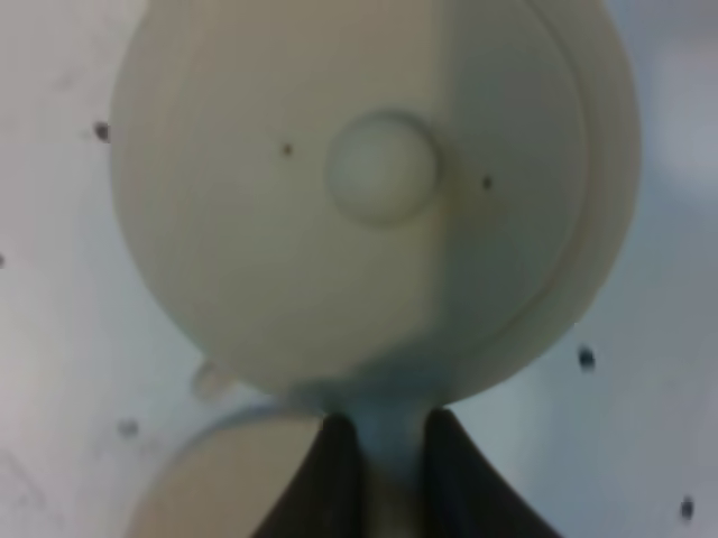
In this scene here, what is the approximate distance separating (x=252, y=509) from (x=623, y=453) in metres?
0.135

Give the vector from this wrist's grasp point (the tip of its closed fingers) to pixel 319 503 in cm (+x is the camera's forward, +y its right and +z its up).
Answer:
(-3.3, -0.8, 0.0)

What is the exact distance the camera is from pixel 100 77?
8.56 inches

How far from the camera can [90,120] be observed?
0.219 m

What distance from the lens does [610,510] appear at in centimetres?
25.4

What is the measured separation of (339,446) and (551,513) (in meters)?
0.178

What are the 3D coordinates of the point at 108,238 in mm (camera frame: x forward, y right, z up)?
(224, -83, 10)

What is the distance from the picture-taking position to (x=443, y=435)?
10.4cm

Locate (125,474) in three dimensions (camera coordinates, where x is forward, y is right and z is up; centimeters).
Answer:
(23.6, -8.1, -7.0)

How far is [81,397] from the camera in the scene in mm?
231

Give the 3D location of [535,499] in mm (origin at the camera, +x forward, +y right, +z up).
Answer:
(250, 63, -83)

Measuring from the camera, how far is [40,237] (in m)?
0.222

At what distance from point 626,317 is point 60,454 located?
20.2 centimetres

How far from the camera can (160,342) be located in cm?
23.2

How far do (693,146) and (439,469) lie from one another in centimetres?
19.9

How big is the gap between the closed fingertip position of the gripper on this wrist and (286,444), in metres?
0.119

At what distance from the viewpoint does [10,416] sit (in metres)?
0.228

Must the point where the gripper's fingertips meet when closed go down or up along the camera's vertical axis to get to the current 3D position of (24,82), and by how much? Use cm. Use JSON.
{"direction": "up", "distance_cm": 8.8}

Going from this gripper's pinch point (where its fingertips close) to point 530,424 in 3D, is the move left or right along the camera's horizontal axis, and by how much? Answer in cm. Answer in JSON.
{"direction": "right", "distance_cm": 5.8}

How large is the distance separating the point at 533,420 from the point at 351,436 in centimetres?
15.7

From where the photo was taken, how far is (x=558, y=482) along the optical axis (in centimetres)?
25.0
